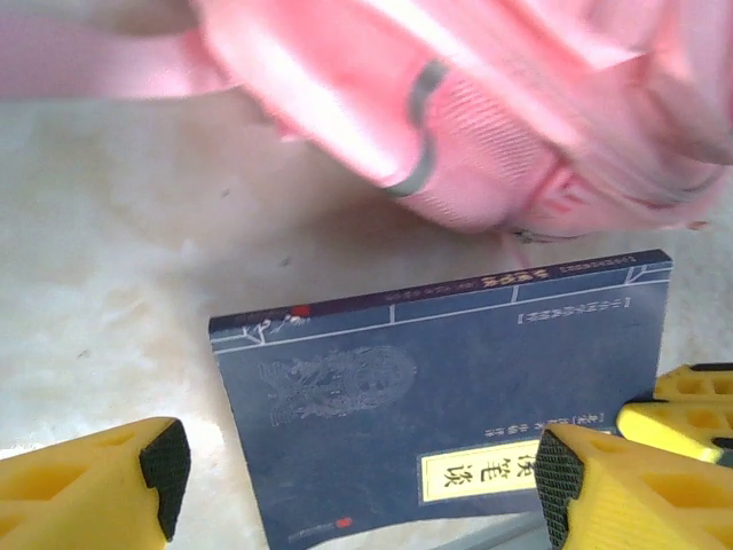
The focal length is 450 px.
At what distance from the camera does the point at x=70, y=23 appear? 15.8 cm.
Camera-to-point at x=274, y=190 range? 20.8 cm.
How far is the point at x=45, y=262 from me, looking through this camera? 16.1 cm.
So how far is the point at x=274, y=190 from the point at x=703, y=214? 28.9 cm.
Camera-to-point at x=703, y=214 range? 30.2 cm.
Report the depth value at the point at x=462, y=21. 13.9 cm.
Camera distance of the point at x=488, y=362? 18.9 cm.
The point at x=176, y=148 is how far from the camera? 18.3 cm.
